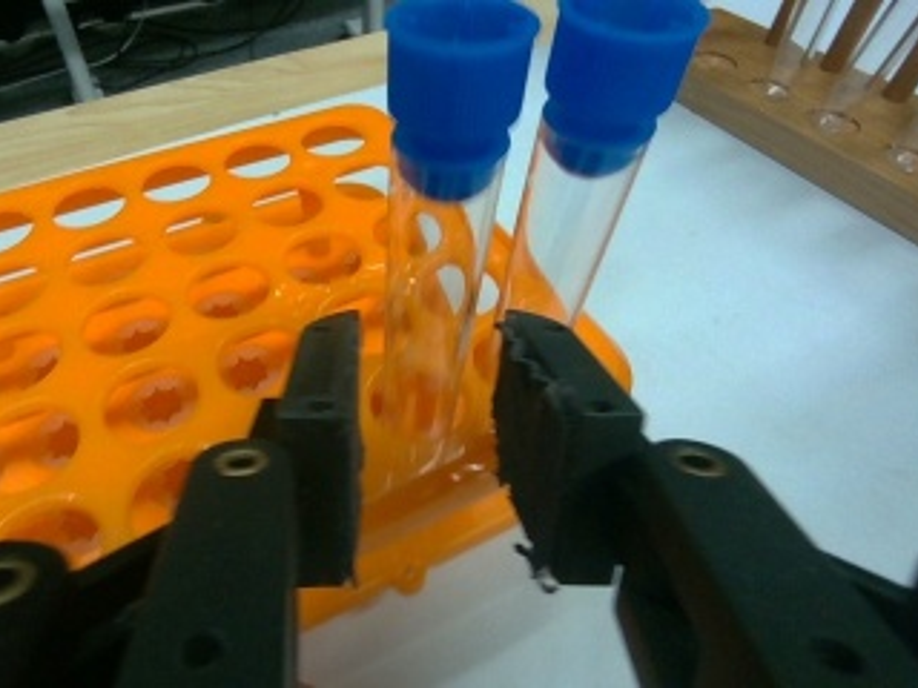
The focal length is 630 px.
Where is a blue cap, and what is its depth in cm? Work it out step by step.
Pixel: (460, 38)
Endpoints: (388, 100), (520, 100)
Span in pixels = 520 - 388 = 132 px
Actual span ≈ 1.4 cm
Depth = focal length · actual span / span in pixels = 630 · 1.4 / 132 = 6.7 cm
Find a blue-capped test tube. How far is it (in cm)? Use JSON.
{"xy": [623, 41], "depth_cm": 6.7}
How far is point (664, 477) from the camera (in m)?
0.064
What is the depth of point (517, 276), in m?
0.092
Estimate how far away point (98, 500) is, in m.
0.104
